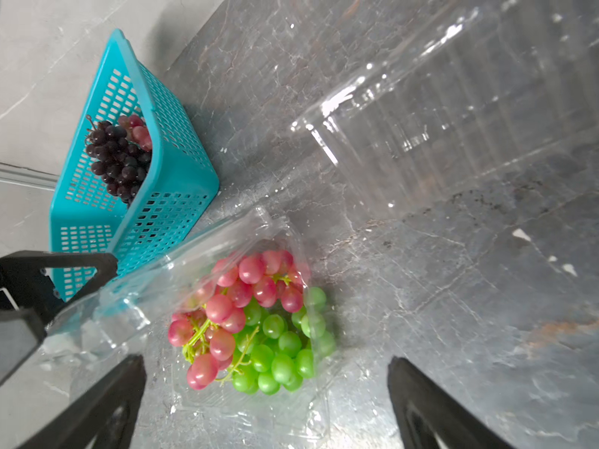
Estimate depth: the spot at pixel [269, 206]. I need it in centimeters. About 27.1 centimeters from the camera.
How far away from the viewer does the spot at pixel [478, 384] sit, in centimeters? The camera is 16.8 centimeters from the spot at pixel [478, 384].
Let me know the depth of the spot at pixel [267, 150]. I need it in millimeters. I'd estimate 280 millimeters.
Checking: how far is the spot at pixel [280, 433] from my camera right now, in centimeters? I'd estimate 23.5 centimeters.
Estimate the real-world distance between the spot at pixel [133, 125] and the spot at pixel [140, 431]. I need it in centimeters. 38.8 centimeters
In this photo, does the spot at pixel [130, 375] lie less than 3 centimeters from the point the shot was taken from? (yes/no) No.
